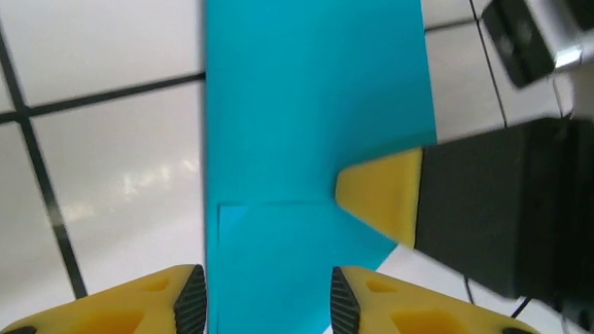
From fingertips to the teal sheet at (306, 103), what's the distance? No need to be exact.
about 11cm
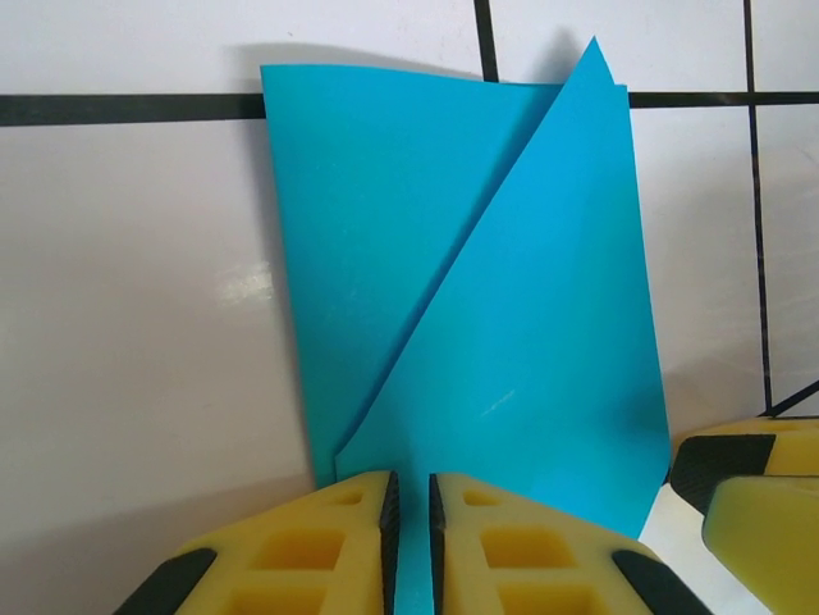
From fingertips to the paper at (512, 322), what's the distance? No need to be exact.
about 4cm
